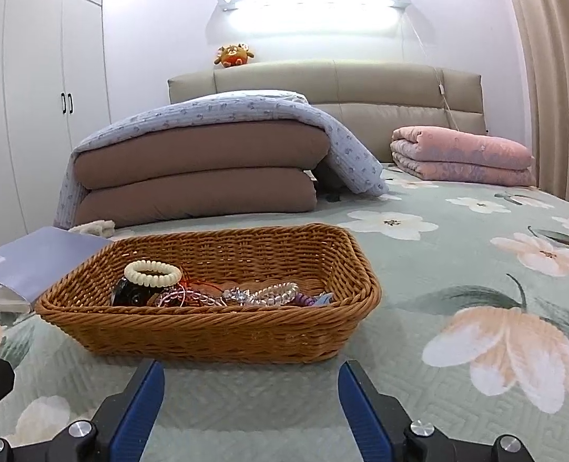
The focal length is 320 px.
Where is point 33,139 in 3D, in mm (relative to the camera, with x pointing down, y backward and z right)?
(-505, -1176, -1182)

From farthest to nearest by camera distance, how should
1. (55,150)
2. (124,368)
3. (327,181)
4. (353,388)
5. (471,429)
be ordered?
(55,150)
(327,181)
(124,368)
(471,429)
(353,388)

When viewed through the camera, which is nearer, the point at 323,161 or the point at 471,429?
the point at 471,429

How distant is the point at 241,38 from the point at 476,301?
1.996 meters

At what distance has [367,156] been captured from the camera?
30.04 inches

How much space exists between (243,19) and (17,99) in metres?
1.375

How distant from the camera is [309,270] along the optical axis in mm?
363

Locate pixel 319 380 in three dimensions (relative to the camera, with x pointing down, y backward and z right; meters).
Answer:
(0.107, -0.216, 0.028)

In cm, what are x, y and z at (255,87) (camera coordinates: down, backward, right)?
(-80.3, -166.9, -14.3)

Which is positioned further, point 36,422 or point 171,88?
point 171,88

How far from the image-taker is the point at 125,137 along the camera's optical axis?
686 millimetres

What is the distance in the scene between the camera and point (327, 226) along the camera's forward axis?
363 millimetres

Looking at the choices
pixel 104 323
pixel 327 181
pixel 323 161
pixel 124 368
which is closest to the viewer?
pixel 104 323

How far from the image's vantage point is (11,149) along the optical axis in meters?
1.035

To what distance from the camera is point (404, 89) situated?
64.44 inches

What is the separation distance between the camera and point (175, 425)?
6.89 inches

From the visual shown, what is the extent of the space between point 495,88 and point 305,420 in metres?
2.375

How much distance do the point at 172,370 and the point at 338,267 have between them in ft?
0.588

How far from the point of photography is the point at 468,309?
0.943ft

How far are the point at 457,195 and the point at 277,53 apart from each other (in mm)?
1422

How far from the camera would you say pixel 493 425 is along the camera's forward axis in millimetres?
151

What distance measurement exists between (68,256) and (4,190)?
1.012 metres

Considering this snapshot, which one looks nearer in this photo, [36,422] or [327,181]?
[36,422]
